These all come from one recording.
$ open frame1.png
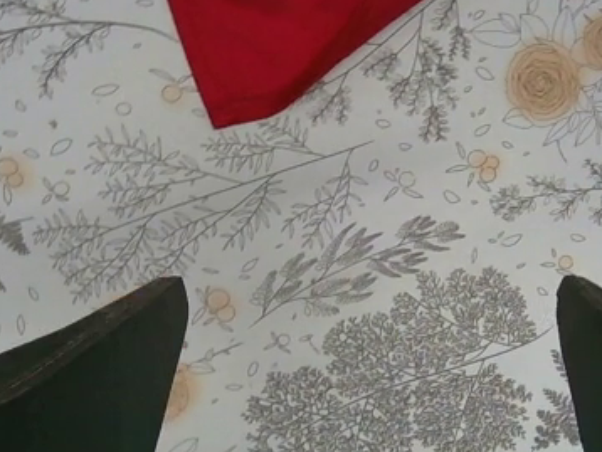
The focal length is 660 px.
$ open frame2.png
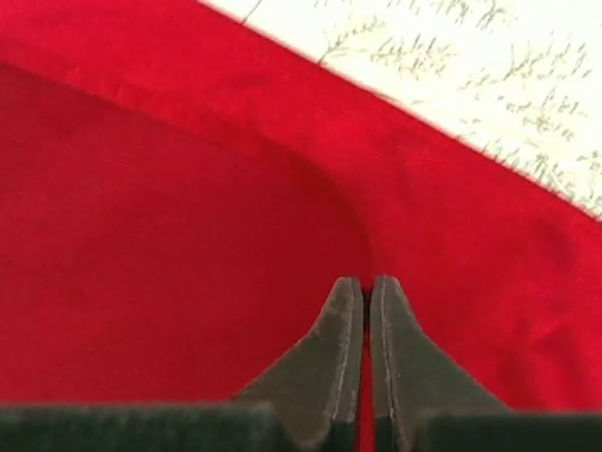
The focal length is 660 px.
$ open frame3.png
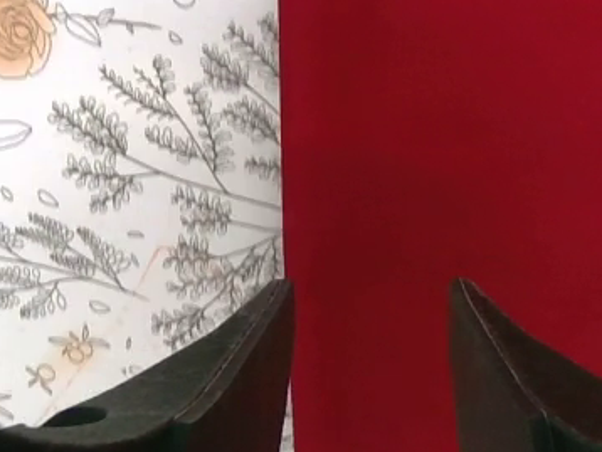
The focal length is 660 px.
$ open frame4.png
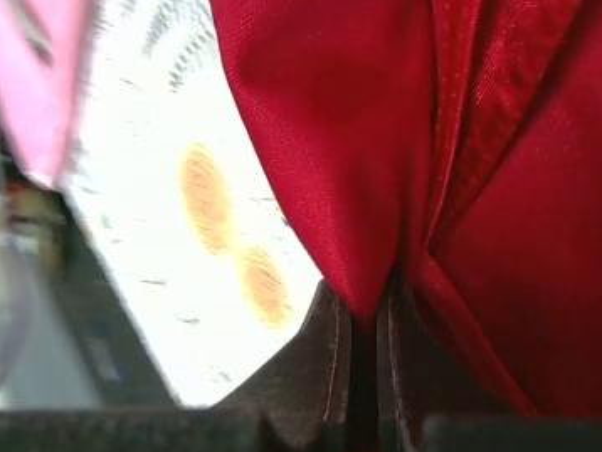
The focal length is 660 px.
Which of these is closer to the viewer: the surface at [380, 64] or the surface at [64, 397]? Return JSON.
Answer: {"answer": "surface at [380, 64]"}
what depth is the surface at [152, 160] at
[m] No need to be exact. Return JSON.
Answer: {"answer_m": 0.26}
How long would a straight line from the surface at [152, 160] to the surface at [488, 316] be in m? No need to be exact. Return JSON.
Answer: {"answer_m": 0.17}
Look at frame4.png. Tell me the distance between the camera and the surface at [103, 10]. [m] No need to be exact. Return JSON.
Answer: {"answer_m": 0.26}
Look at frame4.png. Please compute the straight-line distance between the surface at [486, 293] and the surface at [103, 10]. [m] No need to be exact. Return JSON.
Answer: {"answer_m": 0.20}
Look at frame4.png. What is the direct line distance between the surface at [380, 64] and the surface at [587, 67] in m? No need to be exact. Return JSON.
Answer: {"answer_m": 0.04}
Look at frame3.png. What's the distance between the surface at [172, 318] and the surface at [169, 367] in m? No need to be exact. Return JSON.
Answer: {"answer_m": 0.12}
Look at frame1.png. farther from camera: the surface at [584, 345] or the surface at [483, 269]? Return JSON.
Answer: {"answer": "surface at [483, 269]"}
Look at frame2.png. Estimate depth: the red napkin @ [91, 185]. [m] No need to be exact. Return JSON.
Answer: {"answer_m": 0.22}
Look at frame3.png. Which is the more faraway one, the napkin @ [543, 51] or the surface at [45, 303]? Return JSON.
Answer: {"answer": "surface at [45, 303]"}
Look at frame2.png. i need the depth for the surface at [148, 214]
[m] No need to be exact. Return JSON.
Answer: {"answer_m": 0.22}
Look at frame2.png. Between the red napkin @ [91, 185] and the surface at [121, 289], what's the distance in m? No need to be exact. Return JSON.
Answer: {"answer_m": 0.04}
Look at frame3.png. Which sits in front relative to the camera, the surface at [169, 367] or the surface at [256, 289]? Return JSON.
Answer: {"answer": "surface at [169, 367]"}
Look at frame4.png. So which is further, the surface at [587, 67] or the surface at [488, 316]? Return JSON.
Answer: {"answer": "surface at [488, 316]"}
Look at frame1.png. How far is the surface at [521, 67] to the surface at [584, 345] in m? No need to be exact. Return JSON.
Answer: {"answer_m": 0.22}
